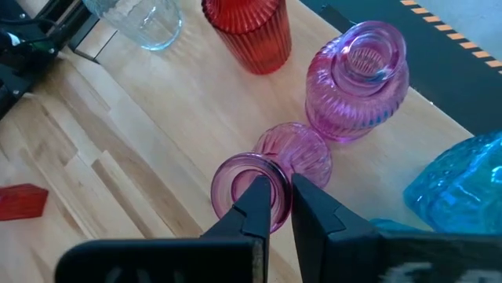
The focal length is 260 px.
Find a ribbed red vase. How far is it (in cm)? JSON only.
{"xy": [249, 23], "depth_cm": 17.0}
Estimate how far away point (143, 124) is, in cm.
44.7
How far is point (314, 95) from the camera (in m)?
0.163
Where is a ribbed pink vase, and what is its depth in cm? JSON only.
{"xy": [358, 75], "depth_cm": 14.0}
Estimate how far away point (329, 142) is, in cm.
23.9
